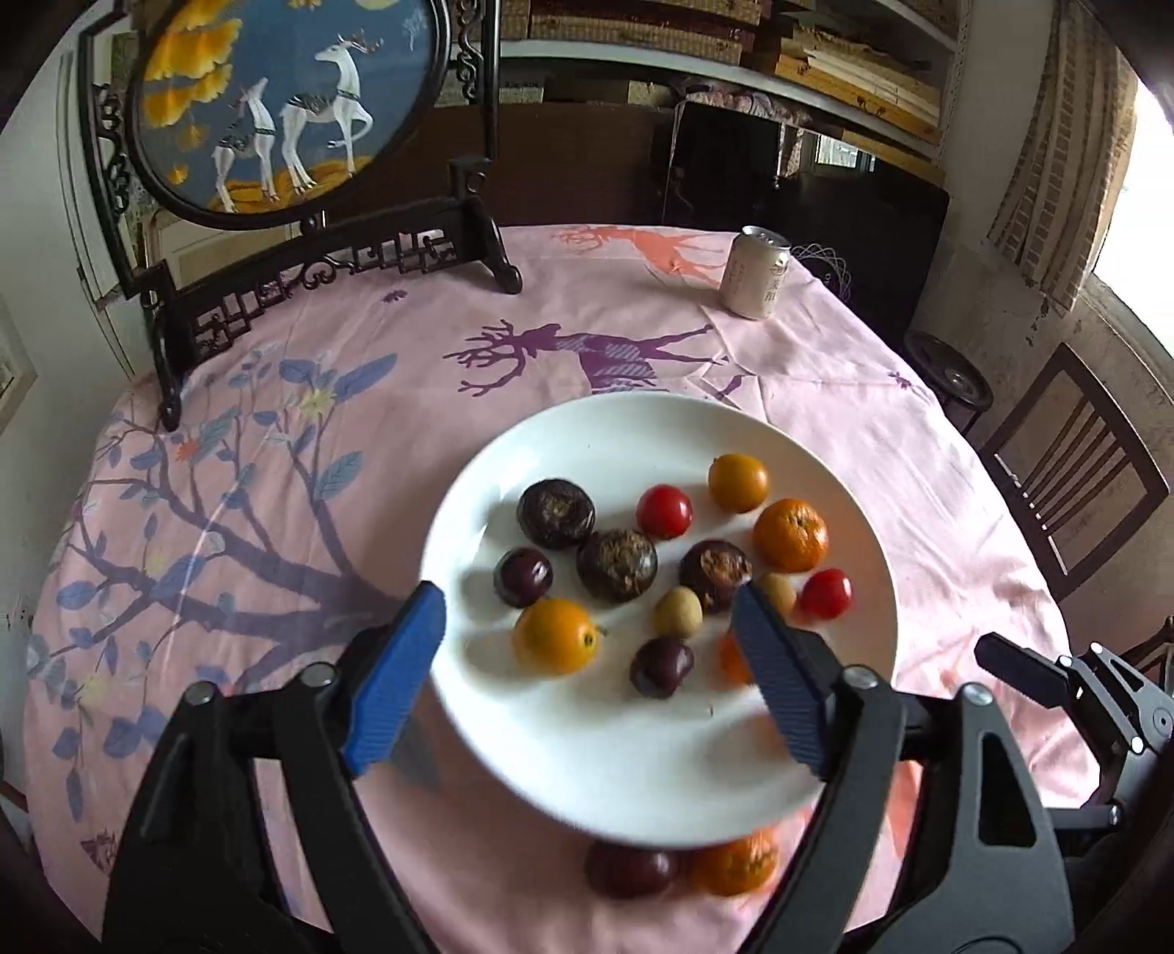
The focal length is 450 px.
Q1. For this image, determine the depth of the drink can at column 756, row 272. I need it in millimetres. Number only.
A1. 399

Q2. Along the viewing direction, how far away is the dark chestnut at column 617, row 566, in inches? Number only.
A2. 8.4

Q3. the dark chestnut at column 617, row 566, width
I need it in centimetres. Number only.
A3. 4.0

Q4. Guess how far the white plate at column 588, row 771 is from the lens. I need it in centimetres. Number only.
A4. 16.2

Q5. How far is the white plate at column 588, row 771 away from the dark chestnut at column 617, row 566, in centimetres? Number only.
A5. 9.9

